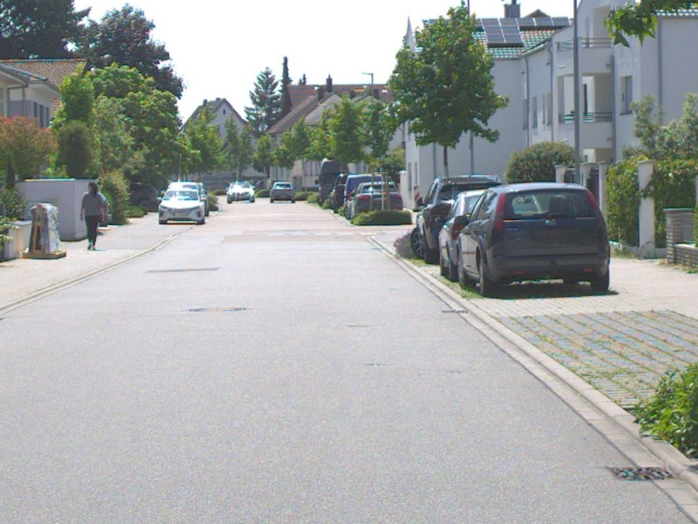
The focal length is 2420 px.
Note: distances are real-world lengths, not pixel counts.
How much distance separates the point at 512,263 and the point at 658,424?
1753 centimetres

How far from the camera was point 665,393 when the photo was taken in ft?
54.4

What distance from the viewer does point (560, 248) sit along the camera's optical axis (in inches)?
1249

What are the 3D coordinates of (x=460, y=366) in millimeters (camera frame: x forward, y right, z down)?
(19438, 896, 839)

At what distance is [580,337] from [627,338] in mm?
502

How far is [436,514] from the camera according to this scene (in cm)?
1097

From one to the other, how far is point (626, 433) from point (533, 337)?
8.74 metres

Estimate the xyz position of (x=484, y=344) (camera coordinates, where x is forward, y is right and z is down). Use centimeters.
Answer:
(2221, 125, 75)

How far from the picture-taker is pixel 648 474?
12441mm

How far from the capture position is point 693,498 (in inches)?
452

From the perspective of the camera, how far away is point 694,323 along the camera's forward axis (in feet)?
77.6

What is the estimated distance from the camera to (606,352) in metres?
20.4

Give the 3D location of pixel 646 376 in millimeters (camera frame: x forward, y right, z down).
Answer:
(17840, 2192, 842)

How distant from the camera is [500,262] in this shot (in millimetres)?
32883

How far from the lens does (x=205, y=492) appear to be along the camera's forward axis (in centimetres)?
1173
